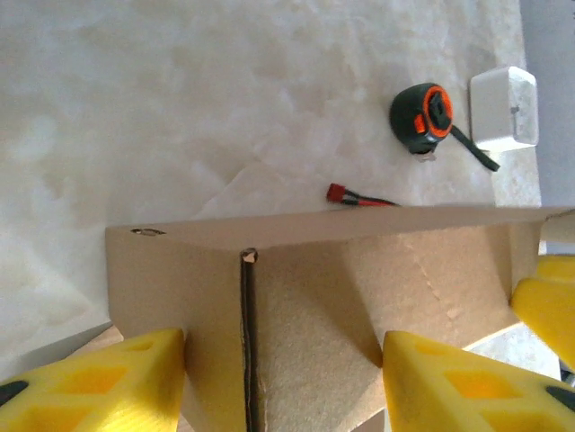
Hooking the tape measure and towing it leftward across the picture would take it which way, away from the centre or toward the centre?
toward the centre
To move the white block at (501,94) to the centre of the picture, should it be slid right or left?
left
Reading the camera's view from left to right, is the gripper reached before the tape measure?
yes
